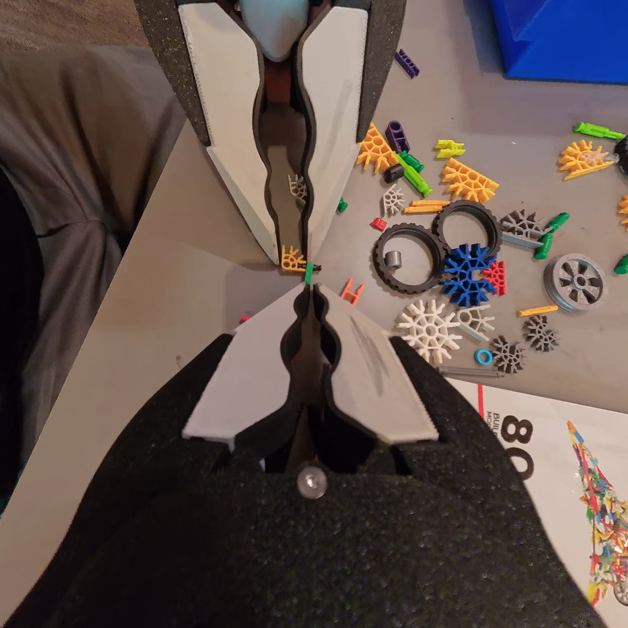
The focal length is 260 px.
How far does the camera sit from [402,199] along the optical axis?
0.573ft

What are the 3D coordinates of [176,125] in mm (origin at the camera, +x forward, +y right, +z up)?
(305, -159, 218)

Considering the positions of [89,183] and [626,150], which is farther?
[89,183]

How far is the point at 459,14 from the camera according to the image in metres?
0.211

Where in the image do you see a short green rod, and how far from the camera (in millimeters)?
[308,273], 154 millimeters

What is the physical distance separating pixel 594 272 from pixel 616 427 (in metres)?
0.095

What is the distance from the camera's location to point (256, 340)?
0.093 m

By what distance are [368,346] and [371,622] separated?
0.064 m

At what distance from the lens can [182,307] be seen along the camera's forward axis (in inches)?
5.81

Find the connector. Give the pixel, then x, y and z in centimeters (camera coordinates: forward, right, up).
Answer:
(291,261), at (15.5, -1.3, 3.1)

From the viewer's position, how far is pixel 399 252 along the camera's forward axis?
0.157m

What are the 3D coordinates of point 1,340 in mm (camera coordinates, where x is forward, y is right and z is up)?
(184, -218, -19)

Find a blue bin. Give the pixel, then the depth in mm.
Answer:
(560, 37), 173 mm

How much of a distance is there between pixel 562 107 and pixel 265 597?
12.84 inches

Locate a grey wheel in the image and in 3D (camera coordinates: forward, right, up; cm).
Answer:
(577,282), at (17.3, 17.3, 2.1)

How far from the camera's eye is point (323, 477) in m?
0.053

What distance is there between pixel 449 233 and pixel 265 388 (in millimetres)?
160

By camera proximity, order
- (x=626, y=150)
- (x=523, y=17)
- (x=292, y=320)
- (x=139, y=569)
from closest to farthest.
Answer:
(x=139, y=569) → (x=292, y=320) → (x=523, y=17) → (x=626, y=150)

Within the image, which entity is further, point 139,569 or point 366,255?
point 366,255

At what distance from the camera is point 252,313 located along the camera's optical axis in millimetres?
151

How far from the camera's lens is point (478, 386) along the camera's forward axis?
145 mm
